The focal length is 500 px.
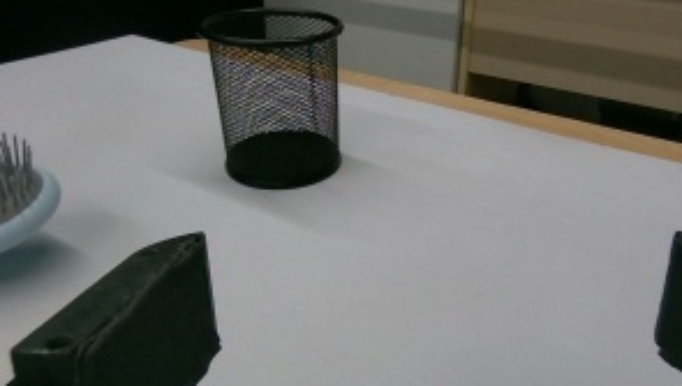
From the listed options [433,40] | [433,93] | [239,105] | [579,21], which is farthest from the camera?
[433,40]

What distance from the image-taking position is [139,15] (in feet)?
5.063

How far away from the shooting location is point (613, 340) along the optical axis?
211mm

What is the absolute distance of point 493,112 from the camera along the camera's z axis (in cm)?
51.1

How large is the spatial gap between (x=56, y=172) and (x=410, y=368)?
294mm

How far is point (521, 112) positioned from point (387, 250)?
30.7 cm

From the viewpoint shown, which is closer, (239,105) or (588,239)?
(588,239)

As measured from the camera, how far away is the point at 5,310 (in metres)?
0.249

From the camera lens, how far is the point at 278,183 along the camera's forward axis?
1.112 ft

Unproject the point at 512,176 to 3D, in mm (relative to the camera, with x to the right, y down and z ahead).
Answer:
(122, -12, 348)

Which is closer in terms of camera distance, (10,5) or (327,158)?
(327,158)

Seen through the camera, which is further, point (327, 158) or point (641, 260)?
point (327, 158)

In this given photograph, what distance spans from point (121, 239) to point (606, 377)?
0.260 meters

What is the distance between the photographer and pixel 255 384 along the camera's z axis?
7.98 inches

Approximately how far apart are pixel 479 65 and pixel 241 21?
4.181 feet

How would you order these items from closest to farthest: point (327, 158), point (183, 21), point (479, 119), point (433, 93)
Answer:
1. point (327, 158)
2. point (479, 119)
3. point (433, 93)
4. point (183, 21)

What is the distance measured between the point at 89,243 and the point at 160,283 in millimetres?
245

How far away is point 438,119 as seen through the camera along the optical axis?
17.43 inches

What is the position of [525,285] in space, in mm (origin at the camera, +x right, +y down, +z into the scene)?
(95, 47, 247)

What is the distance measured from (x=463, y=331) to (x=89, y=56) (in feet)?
1.887

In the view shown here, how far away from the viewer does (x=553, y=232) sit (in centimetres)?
28.6

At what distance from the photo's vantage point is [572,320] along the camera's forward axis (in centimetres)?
22.4

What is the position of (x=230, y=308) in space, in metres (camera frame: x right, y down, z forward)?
(-0.052, 0.055, 0.243)
